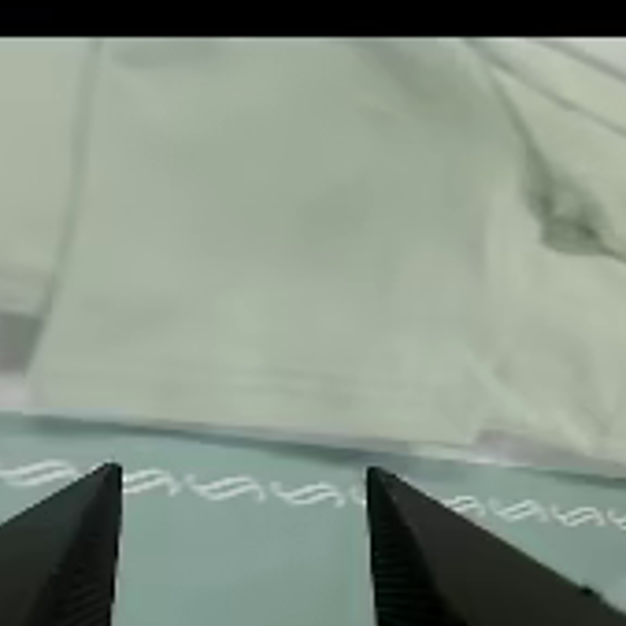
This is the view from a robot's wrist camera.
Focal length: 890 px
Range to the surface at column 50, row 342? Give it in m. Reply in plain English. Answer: Seen from the camera, the surface at column 50, row 342 lies at a depth of 0.289 meters.
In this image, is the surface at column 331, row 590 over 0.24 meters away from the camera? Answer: Yes.
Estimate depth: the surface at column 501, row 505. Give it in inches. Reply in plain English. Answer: The surface at column 501, row 505 sits 14.9 inches from the camera.
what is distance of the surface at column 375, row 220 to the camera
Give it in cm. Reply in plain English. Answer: The depth of the surface at column 375, row 220 is 34.7 centimeters.
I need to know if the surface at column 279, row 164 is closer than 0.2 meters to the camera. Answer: No.
